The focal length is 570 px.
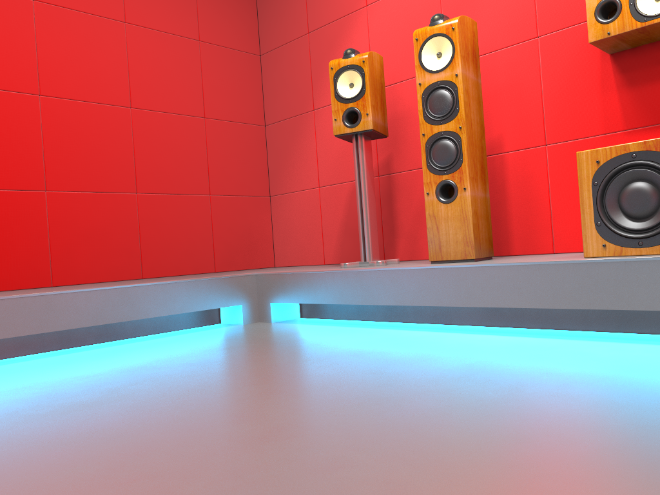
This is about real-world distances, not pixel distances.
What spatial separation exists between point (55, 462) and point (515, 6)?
2.65 meters

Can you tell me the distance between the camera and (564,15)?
2.54 m

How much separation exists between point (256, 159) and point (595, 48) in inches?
88.6

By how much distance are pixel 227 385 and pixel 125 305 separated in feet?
3.59

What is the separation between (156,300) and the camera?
2.51 metres

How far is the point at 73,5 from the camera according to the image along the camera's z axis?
3127 millimetres

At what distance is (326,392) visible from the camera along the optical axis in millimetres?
1348

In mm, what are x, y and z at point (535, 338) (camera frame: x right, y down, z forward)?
(680, 299, 1886)

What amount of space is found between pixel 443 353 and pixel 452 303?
393 millimetres

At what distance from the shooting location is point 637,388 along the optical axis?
47.0 inches

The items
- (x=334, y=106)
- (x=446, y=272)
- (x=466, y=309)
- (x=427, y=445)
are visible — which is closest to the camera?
(x=427, y=445)

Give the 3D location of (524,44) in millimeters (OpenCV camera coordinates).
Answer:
(910, -953, 2677)

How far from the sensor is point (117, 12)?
10.8ft

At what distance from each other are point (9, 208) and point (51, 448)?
7.07 ft

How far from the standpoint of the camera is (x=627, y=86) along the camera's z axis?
7.79 ft

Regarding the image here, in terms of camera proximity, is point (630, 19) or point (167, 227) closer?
point (630, 19)

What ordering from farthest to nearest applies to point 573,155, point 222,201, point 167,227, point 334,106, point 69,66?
point 222,201, point 167,227, point 69,66, point 334,106, point 573,155

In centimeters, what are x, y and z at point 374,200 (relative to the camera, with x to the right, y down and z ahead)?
(22, -24, 285)

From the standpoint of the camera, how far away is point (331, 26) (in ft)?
11.6

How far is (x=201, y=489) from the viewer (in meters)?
0.83

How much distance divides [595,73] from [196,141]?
2.31 metres

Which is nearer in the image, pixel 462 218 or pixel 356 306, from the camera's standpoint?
pixel 462 218

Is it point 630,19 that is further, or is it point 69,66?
point 69,66
